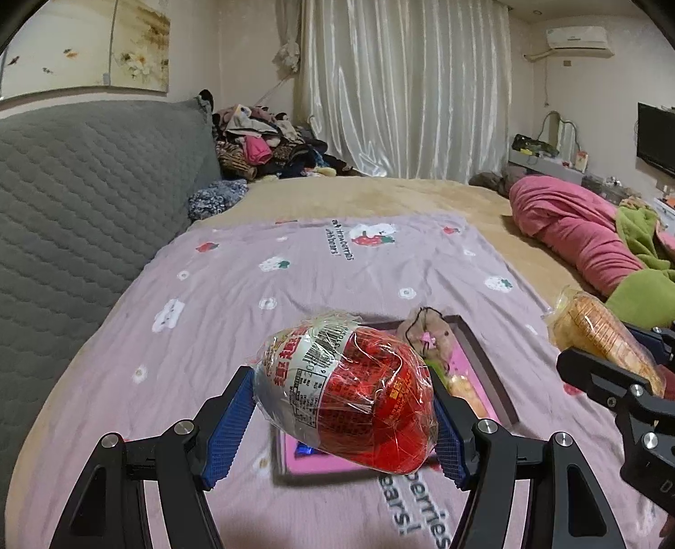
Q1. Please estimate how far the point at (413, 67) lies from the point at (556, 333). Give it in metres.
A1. Roughly 2.830 m in a straight line.

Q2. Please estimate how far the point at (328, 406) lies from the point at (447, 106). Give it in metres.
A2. Roughly 2.970 m in a straight line.

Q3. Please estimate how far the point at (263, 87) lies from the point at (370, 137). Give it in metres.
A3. Roughly 1.105 m in a straight line.

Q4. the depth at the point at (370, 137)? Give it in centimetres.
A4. Looks like 228.7 cm.

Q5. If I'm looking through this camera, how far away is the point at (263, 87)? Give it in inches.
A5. 81.9 in, roughly.

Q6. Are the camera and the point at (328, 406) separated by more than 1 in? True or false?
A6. True.

